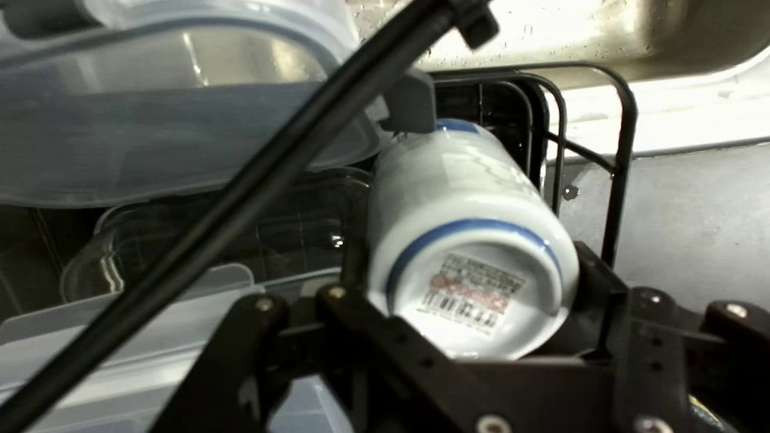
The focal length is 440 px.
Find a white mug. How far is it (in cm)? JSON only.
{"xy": [452, 174], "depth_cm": 14.8}
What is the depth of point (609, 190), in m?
0.302
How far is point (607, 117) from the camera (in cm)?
28.0
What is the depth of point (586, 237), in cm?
31.5
